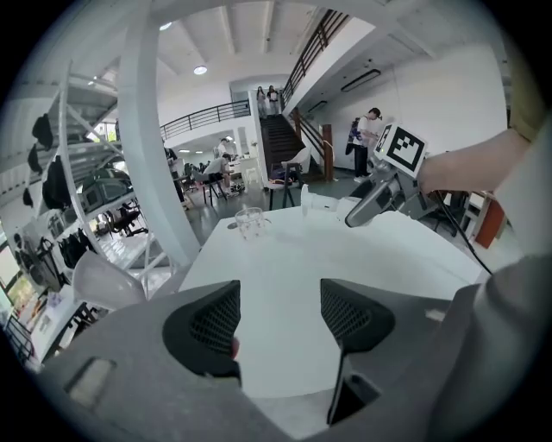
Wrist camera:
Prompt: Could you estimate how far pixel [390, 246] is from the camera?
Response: 290 millimeters.

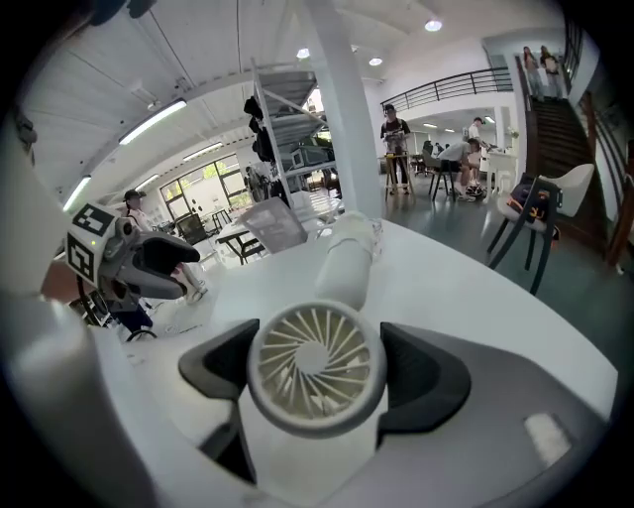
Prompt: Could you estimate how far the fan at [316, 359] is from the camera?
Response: 76 millimeters.

